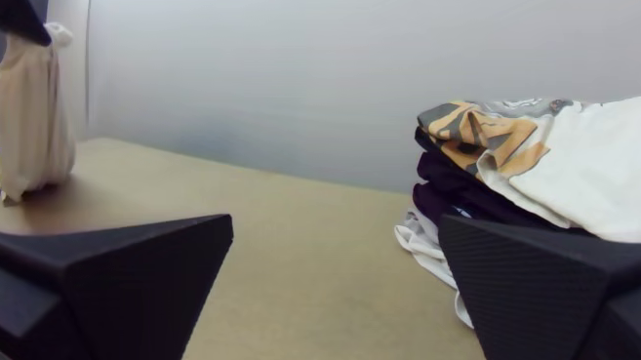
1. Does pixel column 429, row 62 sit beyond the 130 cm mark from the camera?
no
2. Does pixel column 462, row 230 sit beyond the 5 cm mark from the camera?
yes
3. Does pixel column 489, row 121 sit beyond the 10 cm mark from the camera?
yes
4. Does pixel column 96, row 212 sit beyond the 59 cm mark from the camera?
no
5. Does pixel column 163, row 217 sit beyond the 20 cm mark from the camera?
yes
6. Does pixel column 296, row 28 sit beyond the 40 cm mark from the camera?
yes
